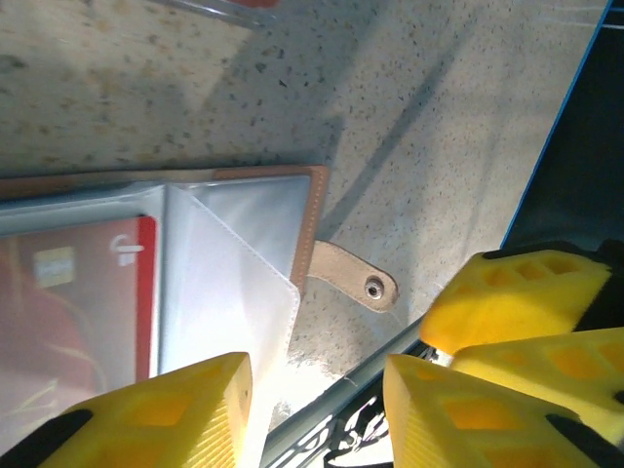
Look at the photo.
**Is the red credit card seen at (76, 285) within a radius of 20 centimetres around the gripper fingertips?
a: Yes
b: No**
a

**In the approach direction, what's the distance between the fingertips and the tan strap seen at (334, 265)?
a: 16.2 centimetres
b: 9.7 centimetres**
b

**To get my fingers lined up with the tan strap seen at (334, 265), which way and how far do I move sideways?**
0.9 centimetres right

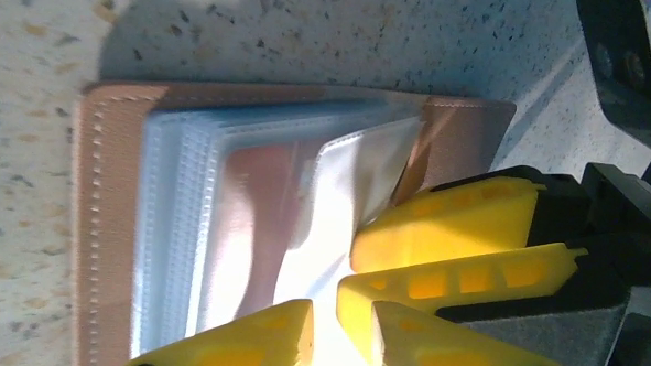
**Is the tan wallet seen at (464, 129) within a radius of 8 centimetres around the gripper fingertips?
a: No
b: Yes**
a

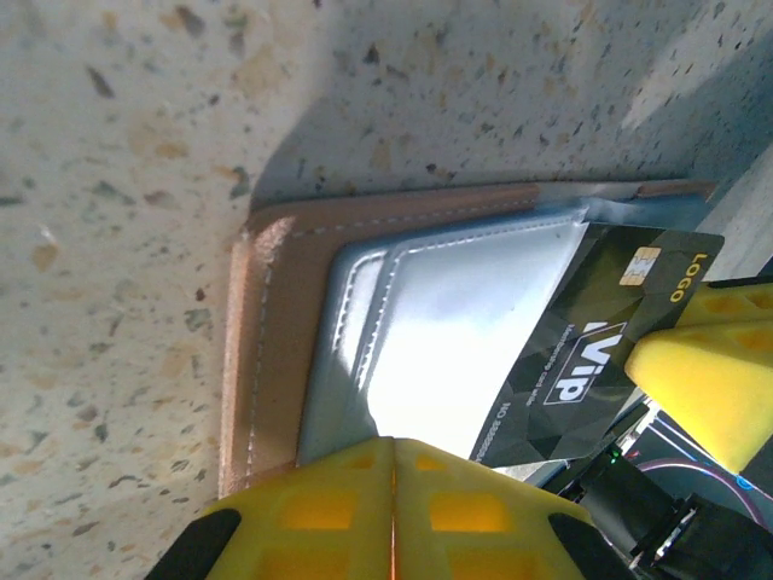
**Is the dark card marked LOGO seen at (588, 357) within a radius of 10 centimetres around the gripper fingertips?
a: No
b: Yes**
b

